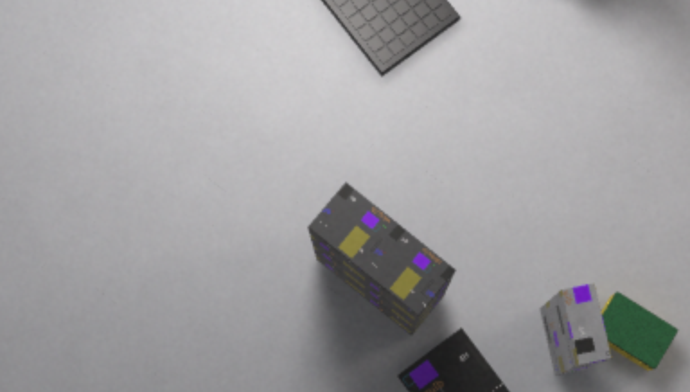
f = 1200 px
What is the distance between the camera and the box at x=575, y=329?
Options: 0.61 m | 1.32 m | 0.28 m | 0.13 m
1.32 m

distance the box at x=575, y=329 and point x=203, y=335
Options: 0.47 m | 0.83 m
0.47 m

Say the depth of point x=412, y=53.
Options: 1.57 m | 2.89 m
1.57 m

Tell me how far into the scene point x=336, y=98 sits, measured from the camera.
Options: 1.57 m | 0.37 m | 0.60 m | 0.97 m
1.57 m

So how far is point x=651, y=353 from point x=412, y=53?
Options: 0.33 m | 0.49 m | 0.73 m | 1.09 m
0.49 m

